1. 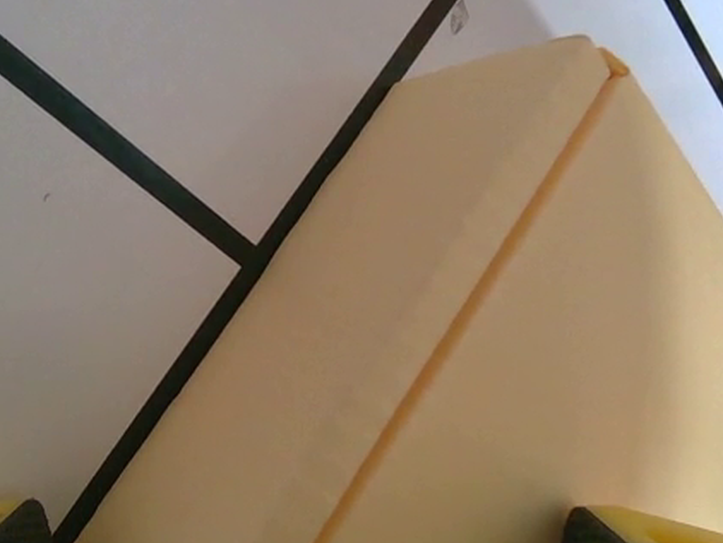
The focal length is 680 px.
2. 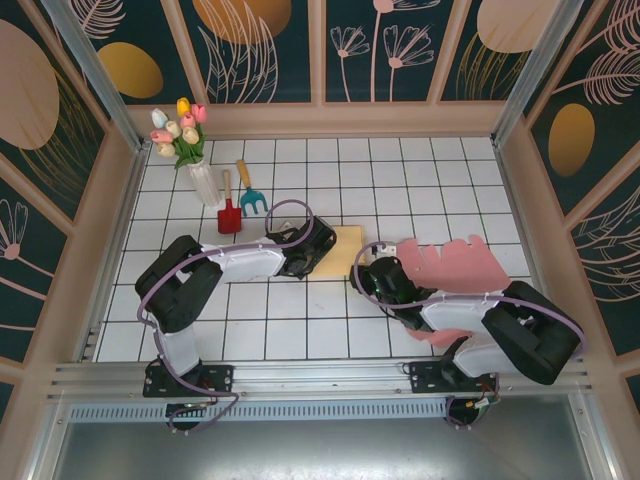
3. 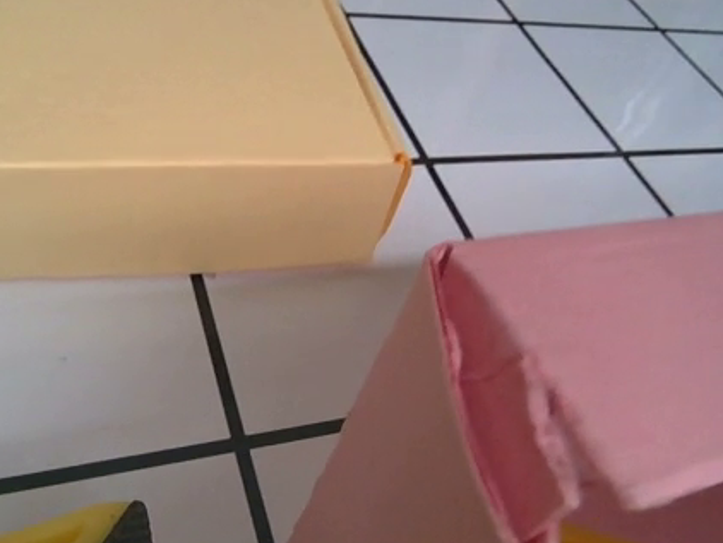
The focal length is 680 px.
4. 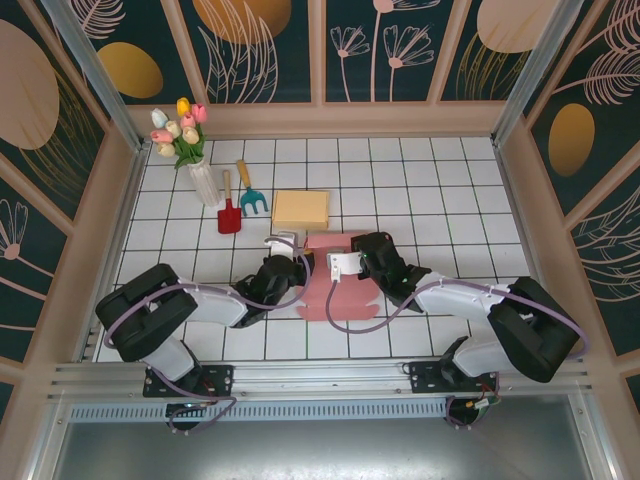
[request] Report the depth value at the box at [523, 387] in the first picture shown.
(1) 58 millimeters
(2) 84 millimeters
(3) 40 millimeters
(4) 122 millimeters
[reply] 2
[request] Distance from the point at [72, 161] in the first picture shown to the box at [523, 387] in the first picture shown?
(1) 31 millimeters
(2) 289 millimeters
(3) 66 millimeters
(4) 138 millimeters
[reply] 3
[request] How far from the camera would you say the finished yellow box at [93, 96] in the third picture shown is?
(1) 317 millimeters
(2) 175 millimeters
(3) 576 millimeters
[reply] 2
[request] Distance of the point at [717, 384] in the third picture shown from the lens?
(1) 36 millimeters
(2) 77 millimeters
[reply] 2
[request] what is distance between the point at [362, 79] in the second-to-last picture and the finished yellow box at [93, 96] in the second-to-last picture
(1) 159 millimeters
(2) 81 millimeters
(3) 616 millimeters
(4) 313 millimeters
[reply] 2
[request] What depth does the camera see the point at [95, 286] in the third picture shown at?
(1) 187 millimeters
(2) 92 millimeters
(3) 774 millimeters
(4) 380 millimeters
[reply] 1
